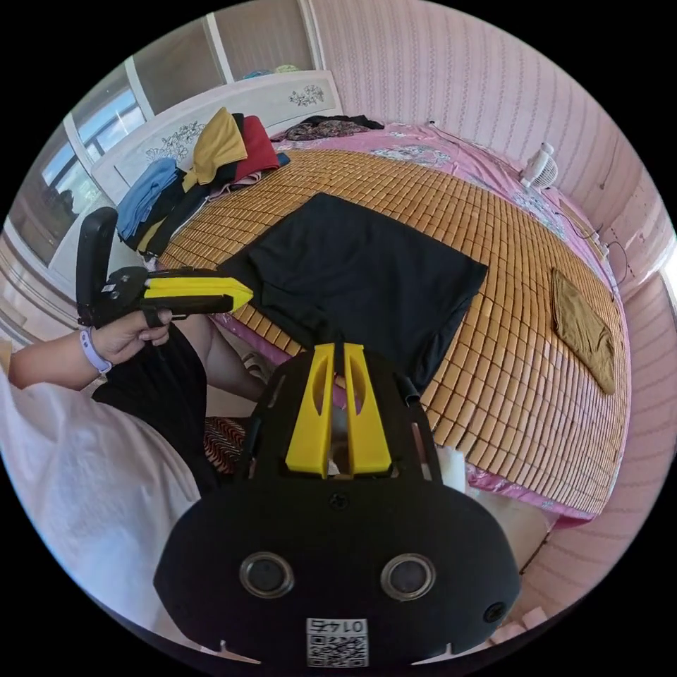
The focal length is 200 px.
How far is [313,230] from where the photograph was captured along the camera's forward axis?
15.51 inches

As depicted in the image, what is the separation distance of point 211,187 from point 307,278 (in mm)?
634

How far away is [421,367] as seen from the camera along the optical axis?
0.267 m

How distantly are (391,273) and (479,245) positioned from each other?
26.2 centimetres

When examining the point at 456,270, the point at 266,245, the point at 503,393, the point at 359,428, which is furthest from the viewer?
the point at 266,245

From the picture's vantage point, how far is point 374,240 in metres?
0.369

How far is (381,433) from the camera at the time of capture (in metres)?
0.067

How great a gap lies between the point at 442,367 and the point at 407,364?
6.1cm

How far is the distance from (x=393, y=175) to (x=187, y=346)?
30.32 inches

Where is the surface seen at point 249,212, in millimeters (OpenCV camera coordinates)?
(-260, -388, 472)

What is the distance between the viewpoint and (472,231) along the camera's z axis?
0.381 meters

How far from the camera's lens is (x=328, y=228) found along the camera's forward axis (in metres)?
0.391

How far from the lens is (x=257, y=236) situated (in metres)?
0.416

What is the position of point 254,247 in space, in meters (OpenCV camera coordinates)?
(-0.193, -0.223, 0.398)

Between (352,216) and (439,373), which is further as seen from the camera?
(352,216)

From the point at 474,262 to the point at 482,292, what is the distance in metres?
0.069

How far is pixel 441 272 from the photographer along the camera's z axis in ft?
1.079

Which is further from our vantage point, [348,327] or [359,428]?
[348,327]

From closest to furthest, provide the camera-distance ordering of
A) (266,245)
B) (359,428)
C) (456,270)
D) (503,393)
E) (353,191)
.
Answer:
(359,428) → (503,393) → (456,270) → (266,245) → (353,191)

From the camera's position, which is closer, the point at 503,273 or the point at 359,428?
the point at 359,428

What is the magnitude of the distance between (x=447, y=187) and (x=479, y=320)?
19.74 inches

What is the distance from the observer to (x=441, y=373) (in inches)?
10.92

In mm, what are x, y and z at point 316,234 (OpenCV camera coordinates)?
(-46, -239, 389)
